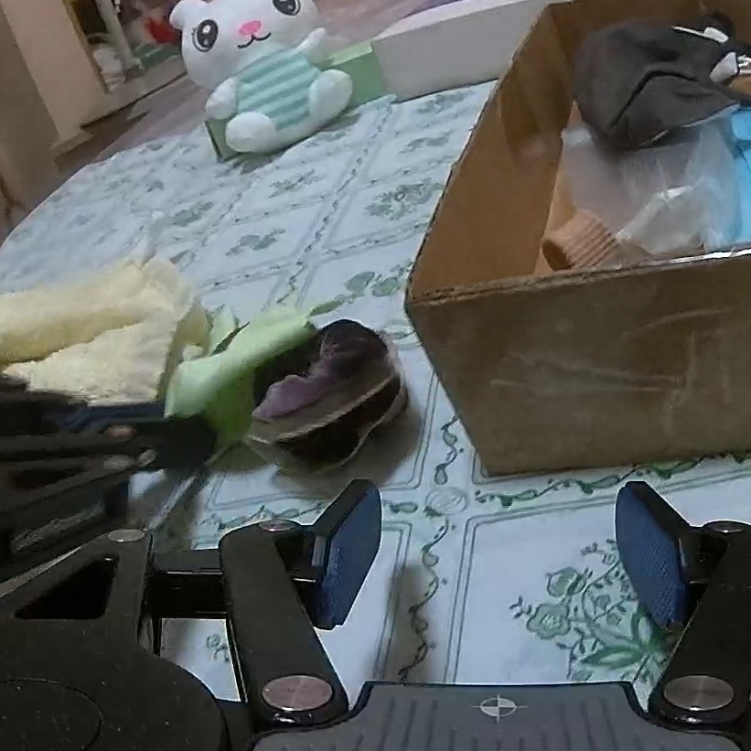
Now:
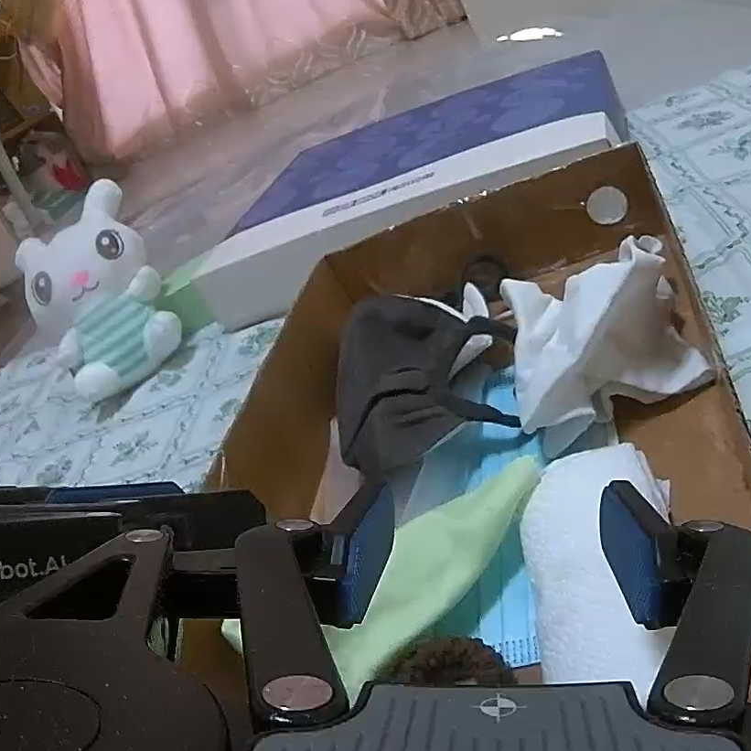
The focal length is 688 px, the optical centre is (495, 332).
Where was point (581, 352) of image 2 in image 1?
out of view
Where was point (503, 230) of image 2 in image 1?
[726, 5]
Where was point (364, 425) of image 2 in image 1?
[638, 95]
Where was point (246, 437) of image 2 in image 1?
[511, 93]
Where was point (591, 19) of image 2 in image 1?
out of view
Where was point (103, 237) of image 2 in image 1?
out of view
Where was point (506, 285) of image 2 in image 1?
out of view
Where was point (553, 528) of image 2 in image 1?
out of view
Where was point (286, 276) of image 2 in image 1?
[479, 44]
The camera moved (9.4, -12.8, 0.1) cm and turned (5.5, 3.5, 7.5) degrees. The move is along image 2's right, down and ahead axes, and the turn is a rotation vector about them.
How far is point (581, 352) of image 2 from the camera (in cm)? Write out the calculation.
Match in image 1: out of view, so can't triangulate
Depth ≈ 27.0 cm
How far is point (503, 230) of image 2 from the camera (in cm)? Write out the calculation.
Match in image 1: (726, 5)
Lens distortion: too large to triangulate
Depth ≈ 41.8 cm
